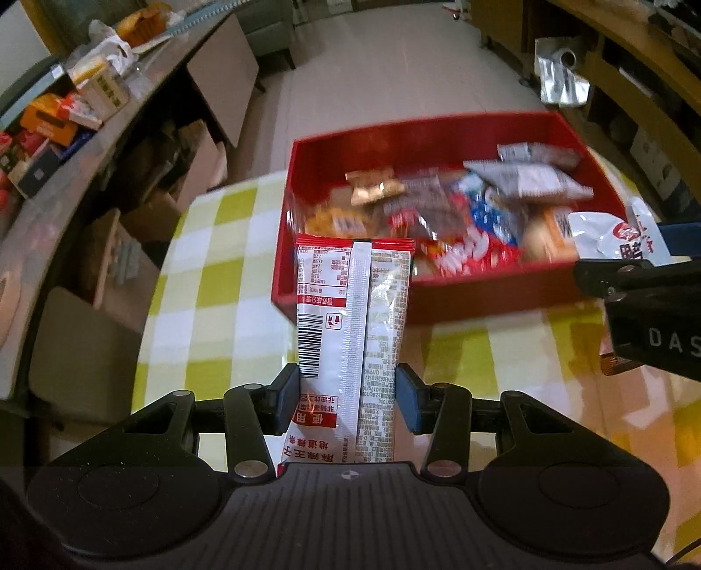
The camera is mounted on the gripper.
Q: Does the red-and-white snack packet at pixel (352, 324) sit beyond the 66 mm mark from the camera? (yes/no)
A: yes
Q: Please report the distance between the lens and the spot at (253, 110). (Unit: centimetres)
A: Its depth is about 103.2 cm.
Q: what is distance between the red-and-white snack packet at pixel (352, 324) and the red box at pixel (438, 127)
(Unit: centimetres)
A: Straight line: 24.0 cm.
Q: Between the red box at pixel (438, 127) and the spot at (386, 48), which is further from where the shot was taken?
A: That's the spot at (386, 48).
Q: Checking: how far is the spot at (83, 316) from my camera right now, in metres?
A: It's 0.259 m away.
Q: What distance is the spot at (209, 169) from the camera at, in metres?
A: 0.627 m, roughly.
